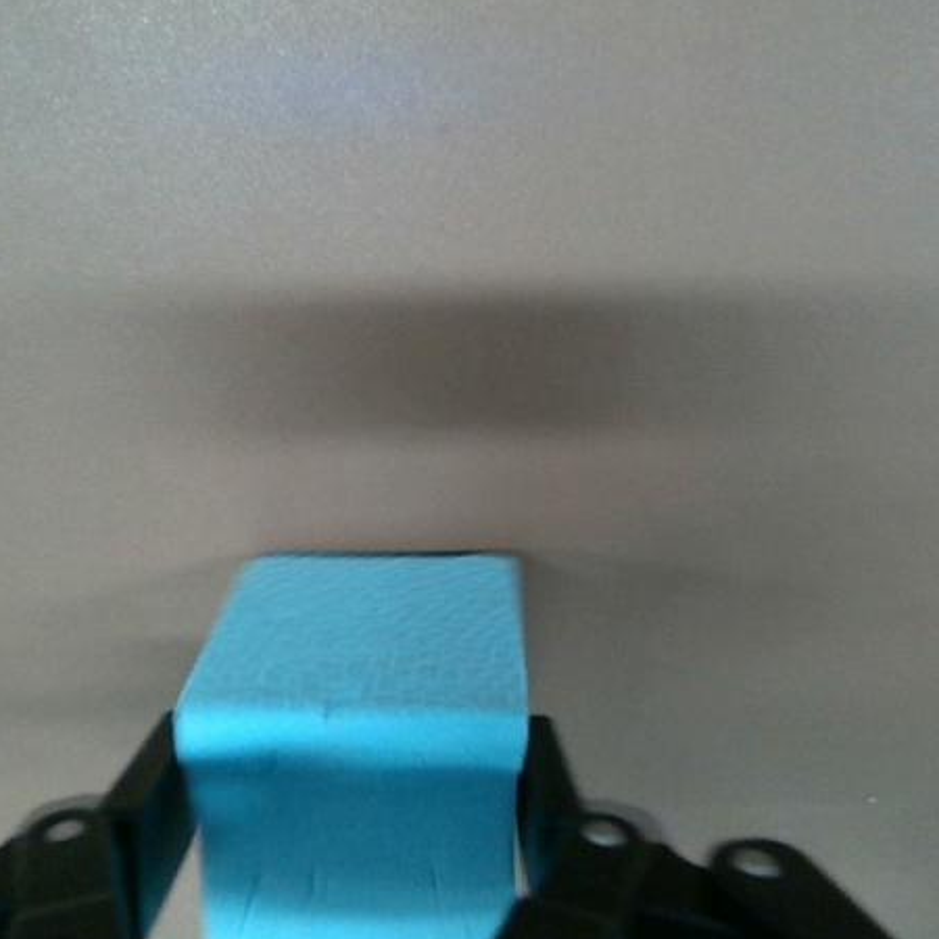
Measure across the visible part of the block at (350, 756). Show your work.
True span ≈ 5.8 cm
Endpoints: (180, 756), (522, 756)
Apparent span = 522 - 180 = 342 px
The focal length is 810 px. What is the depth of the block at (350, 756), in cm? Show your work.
Depth = focal length × true span / apparent span = 810 × 5.8 / 342 = 13.7 cm
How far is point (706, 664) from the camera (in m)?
0.20
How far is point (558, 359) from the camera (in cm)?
17.6
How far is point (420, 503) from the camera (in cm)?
18.7
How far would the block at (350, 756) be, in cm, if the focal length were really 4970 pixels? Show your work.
Depth = focal length × true span / apparent span = 4970 × 5.8 / 342 = 84.3 cm
